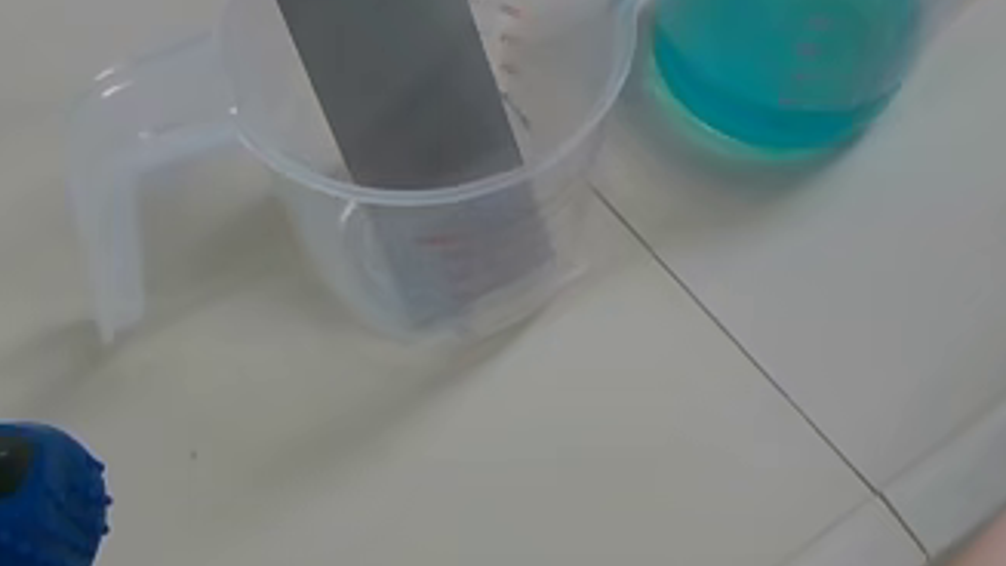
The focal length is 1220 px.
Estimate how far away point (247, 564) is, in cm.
30.5
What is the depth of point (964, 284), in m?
0.34
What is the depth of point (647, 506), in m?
0.31
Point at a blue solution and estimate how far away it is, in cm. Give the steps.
Location: (782, 41)
Edges: (659, 9), (903, 76)
Size in pixels = sqrt((903 - 659)^2 + (76 - 9)^2) = 253 px
Actual size: about 7.0 cm
Distance from the camera = focal length * actual size / size in pixels = 1220 * 7.0 / 253 = 33.8 cm
